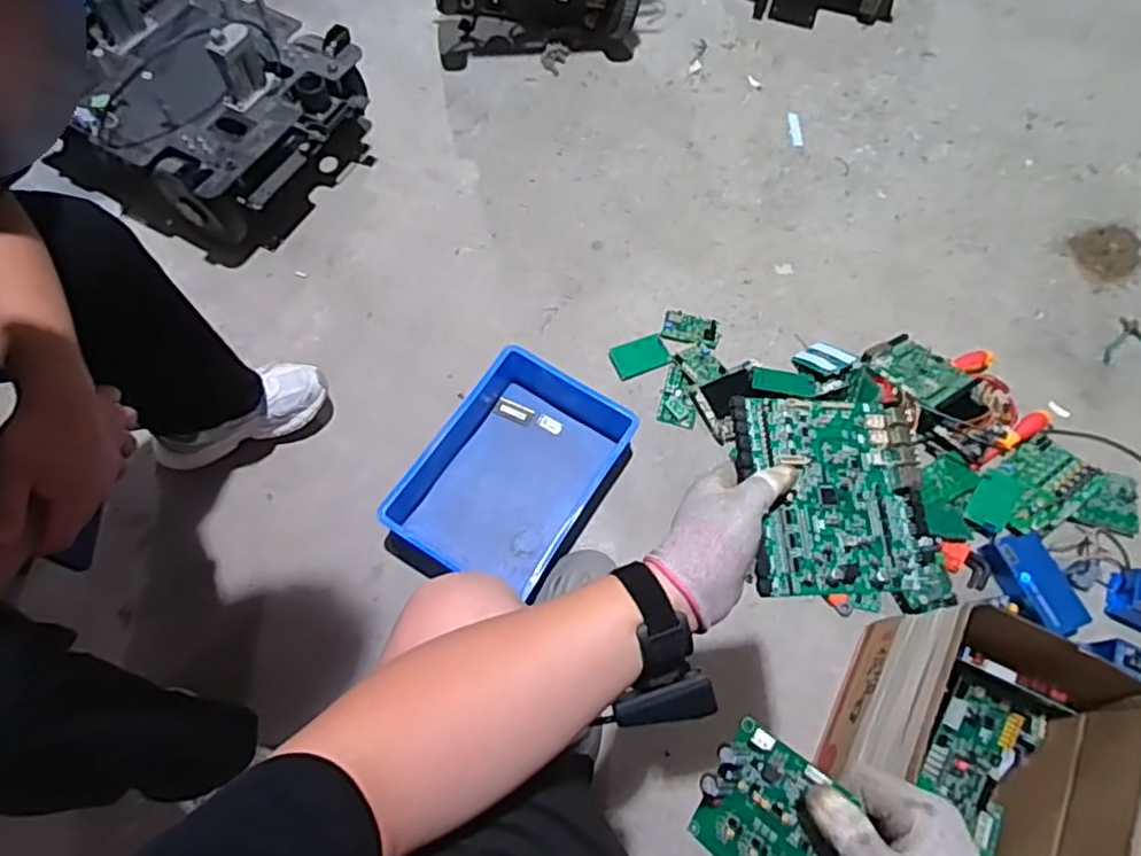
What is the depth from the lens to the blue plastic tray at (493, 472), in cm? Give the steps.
Opposite edges: (573, 378), (427, 574)
True size across the view ≈ 39.4 cm
Apparent size = √((573 - 427)² + (574 - 378)²) = 244 px
Focal length ≈ 680 px
Depth = focal length · true size / apparent size = 680 · 39.4 / 244 = 109.8 cm
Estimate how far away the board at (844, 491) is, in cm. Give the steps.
Opposite edges: (755, 573), (948, 573)
True size across the view ≈ 15.1 cm
Apparent size = 948 - 755 = 193 px
Depth = focal length · true size / apparent size = 680 · 15.1 / 193 = 53.2 cm
